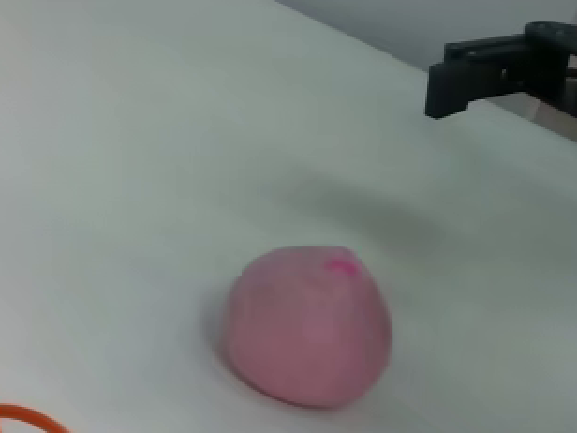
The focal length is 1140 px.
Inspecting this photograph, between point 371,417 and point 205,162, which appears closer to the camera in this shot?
point 371,417

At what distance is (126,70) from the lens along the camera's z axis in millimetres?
649

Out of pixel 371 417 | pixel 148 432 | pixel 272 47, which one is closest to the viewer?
pixel 148 432

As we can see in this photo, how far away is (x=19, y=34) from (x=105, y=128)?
4.05 inches

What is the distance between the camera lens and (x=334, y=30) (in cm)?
85.6

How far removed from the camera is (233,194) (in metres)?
0.564

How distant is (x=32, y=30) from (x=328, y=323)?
1.055 feet

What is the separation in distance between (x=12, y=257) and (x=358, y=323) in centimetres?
13.9

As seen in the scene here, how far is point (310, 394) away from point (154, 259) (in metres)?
0.103

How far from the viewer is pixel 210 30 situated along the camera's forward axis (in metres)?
0.757

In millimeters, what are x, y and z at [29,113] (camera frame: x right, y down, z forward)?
(-127, -51, 559)

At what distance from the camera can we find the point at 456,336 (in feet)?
1.710

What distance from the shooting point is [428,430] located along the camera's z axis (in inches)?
17.62

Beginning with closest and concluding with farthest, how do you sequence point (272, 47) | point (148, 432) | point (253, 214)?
point (148, 432)
point (253, 214)
point (272, 47)

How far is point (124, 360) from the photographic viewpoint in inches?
16.34

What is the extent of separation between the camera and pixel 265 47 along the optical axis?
0.770m

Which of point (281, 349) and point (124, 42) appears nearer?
point (281, 349)

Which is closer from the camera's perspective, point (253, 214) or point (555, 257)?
point (253, 214)

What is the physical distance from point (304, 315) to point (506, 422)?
0.116 meters

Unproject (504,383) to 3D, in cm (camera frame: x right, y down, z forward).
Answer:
(9.4, 7.3, 50.0)

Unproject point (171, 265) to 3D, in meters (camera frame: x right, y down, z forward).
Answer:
(-0.050, 0.021, 0.485)

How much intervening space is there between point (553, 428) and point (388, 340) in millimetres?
95

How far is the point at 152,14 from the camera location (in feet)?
2.447
